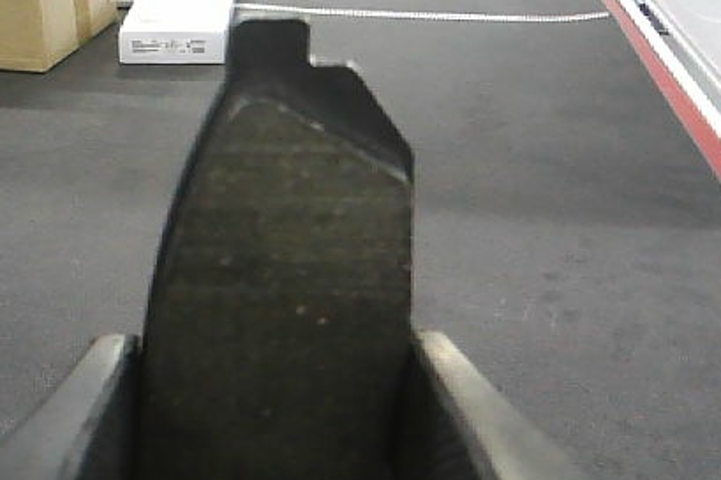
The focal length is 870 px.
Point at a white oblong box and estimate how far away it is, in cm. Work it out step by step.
Position in the image: (184, 0)
Edges: (134, 1), (235, 1)
Size in pixels = 235 - 134 = 101 px
Physical size ~ 14.0 cm
Depth = focal length * physical size / size in pixels = 870 * 14.0 / 101 = 120.6 cm
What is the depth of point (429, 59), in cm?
113.9
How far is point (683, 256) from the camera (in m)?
0.702
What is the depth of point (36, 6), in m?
1.056
